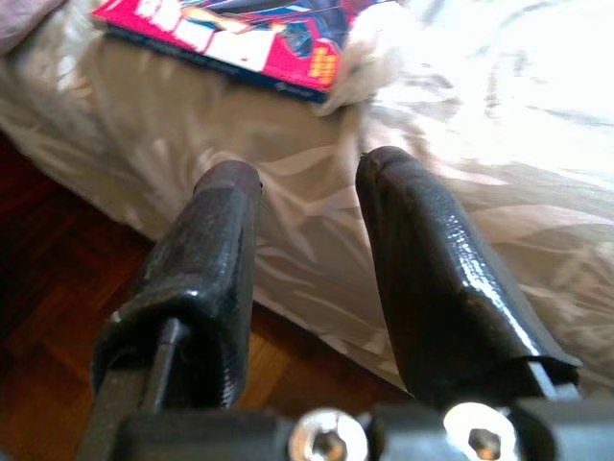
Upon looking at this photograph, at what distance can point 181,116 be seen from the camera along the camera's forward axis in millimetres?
274

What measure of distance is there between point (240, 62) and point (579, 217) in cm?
22.2

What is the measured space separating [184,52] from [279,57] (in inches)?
2.76

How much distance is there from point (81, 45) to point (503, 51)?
32.3 centimetres

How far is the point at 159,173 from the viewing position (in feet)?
1.010

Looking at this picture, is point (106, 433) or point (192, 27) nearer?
point (106, 433)

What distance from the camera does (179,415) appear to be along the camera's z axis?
0.169ft

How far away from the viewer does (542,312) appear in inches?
8.23

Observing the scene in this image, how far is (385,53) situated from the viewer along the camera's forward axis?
0.748 ft

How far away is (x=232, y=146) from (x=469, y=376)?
0.729 feet

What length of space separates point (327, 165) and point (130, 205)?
29.5cm

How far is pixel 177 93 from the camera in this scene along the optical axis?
275 mm

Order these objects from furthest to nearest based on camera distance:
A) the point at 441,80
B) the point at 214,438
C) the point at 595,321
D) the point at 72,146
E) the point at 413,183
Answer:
the point at 72,146 → the point at 441,80 → the point at 595,321 → the point at 413,183 → the point at 214,438

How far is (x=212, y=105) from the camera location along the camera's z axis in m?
0.266

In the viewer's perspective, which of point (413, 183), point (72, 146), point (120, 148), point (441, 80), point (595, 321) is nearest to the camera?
point (413, 183)

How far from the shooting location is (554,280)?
0.203 meters

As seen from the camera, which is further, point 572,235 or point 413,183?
point 572,235

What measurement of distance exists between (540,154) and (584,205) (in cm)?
3.7

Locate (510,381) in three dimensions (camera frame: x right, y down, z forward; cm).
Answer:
(3.5, 2.6, 6.3)

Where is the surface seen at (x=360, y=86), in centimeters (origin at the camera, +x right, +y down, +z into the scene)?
(3.6, -8.6, 23.3)

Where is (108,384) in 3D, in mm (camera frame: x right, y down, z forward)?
(-31, 25, 62)

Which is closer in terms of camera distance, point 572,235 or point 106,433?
point 106,433

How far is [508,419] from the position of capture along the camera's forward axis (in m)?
0.054
